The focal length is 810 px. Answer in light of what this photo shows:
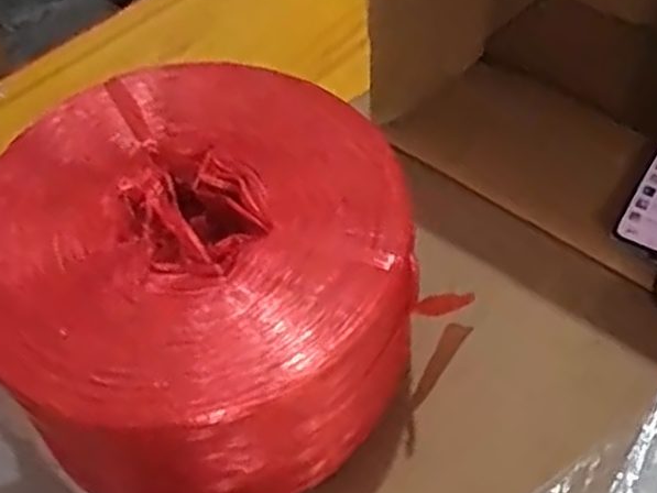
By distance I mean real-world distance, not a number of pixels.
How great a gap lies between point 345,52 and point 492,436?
438 mm

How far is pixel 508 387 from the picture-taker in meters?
0.538

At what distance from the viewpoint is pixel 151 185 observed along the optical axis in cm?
45.7

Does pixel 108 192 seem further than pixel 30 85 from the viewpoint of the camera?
No

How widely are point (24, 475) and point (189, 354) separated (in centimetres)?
25.2

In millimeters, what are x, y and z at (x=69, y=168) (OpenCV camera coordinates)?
(-161, -49, 526)

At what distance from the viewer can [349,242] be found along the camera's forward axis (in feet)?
1.533

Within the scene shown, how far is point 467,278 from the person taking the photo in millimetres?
573

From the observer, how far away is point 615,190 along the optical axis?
2.084ft

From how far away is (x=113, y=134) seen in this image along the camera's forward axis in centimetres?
53.9

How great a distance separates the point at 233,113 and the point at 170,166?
55 mm

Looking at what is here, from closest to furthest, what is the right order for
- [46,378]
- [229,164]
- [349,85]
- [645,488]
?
[46,378] → [645,488] → [229,164] → [349,85]

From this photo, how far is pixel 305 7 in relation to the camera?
850 millimetres

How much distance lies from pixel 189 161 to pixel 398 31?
0.667 ft

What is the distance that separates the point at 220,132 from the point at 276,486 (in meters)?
0.227

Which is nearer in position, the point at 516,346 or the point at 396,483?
the point at 396,483

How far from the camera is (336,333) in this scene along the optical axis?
43.0cm

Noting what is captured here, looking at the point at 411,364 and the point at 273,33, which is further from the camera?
the point at 273,33

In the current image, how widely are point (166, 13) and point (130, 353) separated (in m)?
0.538

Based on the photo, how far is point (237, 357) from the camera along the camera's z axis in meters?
0.424

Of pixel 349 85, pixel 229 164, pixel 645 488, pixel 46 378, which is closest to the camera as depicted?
pixel 46 378

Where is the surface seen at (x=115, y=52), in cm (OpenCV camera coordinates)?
(-21.2, -19.4, 83.8)

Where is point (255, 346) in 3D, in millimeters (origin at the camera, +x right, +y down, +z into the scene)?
(-38, 52, 429)
